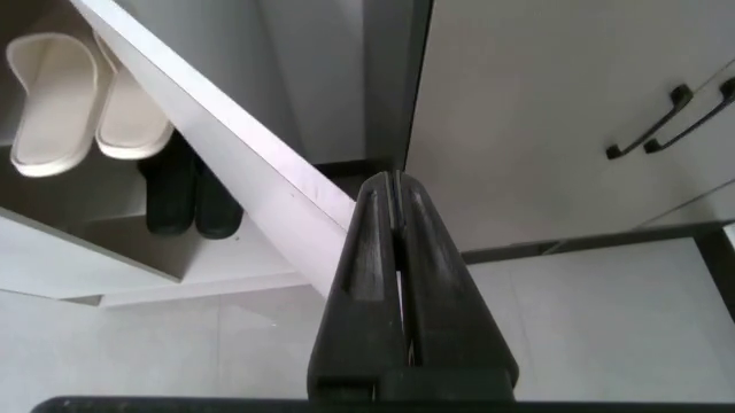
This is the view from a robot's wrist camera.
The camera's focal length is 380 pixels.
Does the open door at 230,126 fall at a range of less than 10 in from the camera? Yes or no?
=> Yes
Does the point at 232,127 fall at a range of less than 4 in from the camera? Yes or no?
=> No
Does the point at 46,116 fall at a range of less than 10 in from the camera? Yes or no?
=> No
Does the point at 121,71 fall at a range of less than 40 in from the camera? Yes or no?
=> Yes
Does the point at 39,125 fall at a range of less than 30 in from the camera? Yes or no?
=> Yes
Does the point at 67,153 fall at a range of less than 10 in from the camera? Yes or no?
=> No
